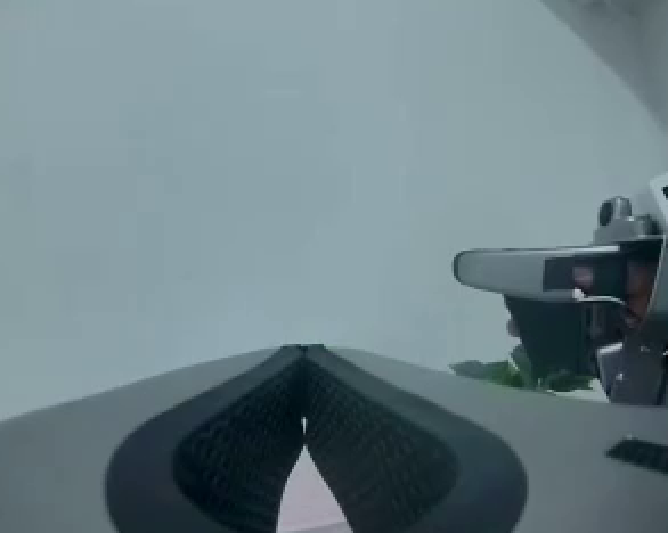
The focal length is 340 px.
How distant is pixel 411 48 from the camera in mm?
796

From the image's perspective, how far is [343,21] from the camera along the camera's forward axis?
0.77 meters

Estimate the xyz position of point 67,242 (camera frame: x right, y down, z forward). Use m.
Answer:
(-0.699, -0.030, 0.758)

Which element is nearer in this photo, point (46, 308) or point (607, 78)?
point (46, 308)

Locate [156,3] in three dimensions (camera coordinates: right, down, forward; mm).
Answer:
(-512, -739, 711)

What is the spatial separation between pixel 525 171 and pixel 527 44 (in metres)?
0.41

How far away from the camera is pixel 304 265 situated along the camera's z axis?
0.82m

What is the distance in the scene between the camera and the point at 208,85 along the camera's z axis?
753mm

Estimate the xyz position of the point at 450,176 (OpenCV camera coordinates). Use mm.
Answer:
(299, -219, 836)

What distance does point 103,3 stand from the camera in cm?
69.1

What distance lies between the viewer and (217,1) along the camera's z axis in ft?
2.39

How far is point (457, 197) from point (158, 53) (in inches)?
35.10

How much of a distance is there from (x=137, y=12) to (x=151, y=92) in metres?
0.28

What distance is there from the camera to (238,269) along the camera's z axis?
2.642 feet

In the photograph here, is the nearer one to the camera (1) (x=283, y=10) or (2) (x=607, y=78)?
(1) (x=283, y=10)

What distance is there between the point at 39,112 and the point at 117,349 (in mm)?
714

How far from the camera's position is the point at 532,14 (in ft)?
2.71

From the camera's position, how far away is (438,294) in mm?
857

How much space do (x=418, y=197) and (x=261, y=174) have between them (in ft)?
1.29

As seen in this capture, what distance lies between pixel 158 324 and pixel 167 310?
0.145ft

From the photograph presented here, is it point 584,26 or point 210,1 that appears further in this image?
point 584,26
